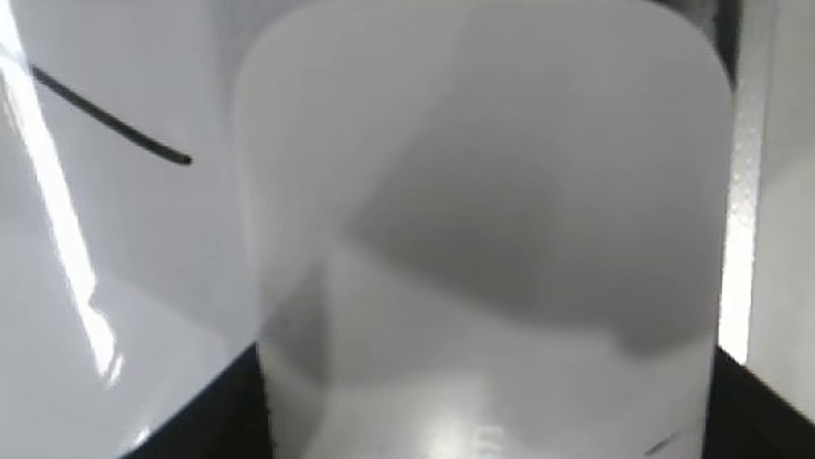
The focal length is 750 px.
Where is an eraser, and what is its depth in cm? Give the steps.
Pixel: (488, 304)
Edge pixels: (267, 308), (716, 308)
Size in the image = 716 - 267 = 449 px
Real size ~ 5.7 cm
Depth = focal length * real size / size in the image = 750 * 5.7 / 449 = 9.5 cm
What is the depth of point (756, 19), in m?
0.115
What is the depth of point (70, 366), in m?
0.143
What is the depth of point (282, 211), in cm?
9.2
